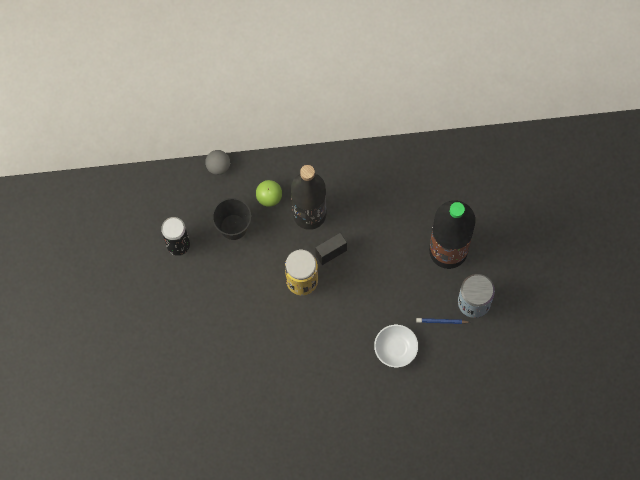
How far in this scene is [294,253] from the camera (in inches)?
153.84

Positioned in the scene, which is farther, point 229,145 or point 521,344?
point 229,145

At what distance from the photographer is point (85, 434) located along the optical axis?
12.936ft

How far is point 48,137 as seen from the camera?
503.0 centimetres

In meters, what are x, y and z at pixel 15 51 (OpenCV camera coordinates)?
(-0.868, -0.537, 5.104)

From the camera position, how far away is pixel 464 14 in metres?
5.122

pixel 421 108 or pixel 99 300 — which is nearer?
pixel 99 300

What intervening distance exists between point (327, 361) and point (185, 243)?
0.412m

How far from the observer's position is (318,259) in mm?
4047

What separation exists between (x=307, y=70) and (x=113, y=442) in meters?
1.528

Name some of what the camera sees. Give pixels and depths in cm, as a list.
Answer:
- jar (301, 272): 389.5 cm
- bottle (308, 199): 387.8 cm

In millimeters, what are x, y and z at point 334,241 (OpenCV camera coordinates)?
(32, 3, 3992)

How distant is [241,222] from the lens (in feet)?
13.362

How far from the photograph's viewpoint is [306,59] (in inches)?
200.31

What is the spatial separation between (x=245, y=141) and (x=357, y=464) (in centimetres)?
137.4

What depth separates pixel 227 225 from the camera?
4071 mm

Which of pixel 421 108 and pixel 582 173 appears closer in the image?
pixel 582 173

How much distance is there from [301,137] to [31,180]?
1107 millimetres
